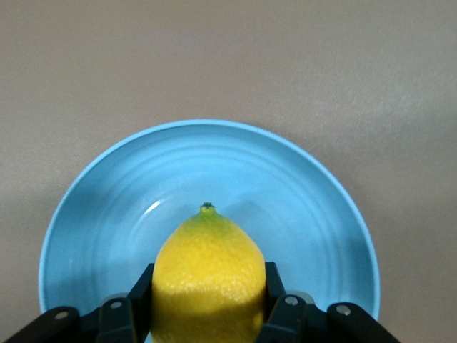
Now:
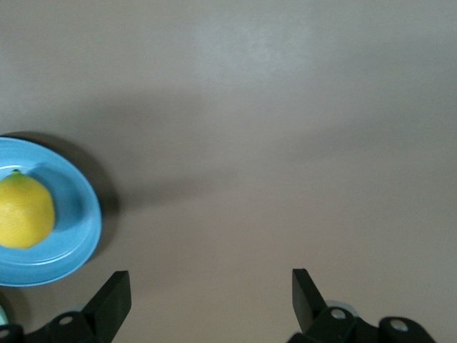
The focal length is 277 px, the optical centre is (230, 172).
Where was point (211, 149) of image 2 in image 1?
out of view
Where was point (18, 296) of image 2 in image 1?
out of view
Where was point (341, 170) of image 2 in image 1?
out of view
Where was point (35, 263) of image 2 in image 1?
out of view
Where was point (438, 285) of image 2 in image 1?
out of view
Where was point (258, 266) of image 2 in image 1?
out of view
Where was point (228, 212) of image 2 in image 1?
out of view
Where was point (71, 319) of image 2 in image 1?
on the gripper
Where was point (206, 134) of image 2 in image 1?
out of view
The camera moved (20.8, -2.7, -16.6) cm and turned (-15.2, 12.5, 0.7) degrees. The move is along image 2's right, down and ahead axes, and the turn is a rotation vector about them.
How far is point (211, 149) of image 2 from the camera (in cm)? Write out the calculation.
Same point in image 1: out of view, so can't triangulate
Estimated depth ≈ 36.7 cm
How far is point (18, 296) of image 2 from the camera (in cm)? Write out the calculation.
Same point in image 1: out of view, so can't triangulate
Estimated depth ≈ 39.1 cm
